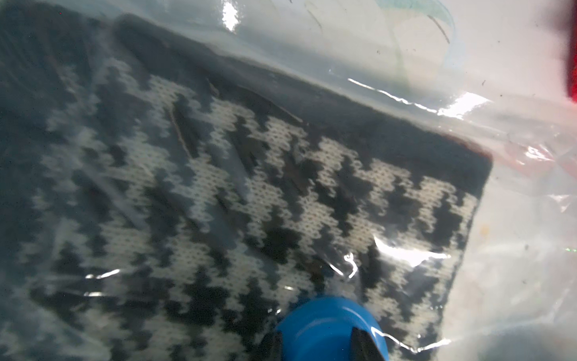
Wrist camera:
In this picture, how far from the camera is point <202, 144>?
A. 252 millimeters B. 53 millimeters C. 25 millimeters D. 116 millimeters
D
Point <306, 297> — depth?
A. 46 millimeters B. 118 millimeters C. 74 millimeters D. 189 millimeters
B
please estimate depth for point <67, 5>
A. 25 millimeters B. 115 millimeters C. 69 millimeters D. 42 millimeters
B
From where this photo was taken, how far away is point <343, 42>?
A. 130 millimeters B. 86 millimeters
A
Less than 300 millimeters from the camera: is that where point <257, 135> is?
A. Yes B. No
A
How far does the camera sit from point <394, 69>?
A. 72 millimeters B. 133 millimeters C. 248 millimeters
B
